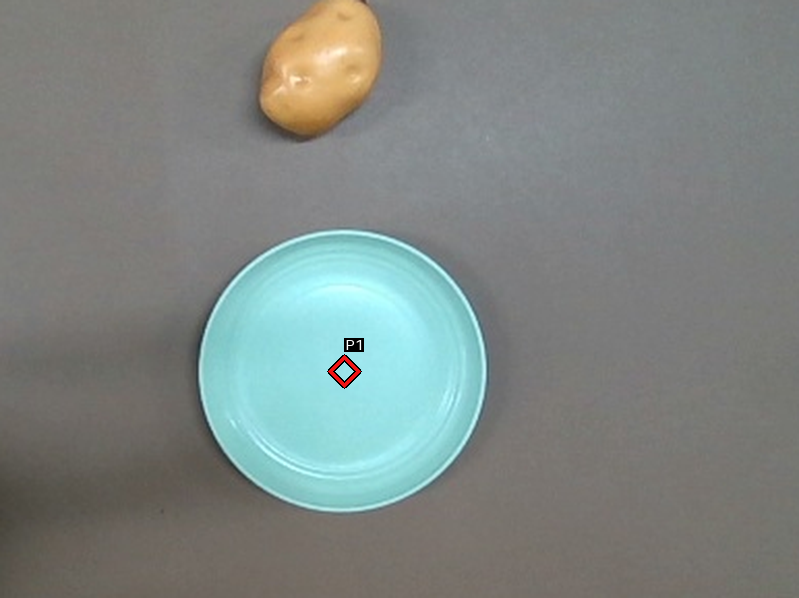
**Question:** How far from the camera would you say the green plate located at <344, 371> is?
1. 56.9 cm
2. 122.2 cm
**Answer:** 1

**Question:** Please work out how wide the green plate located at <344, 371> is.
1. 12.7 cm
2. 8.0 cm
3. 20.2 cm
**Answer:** 3

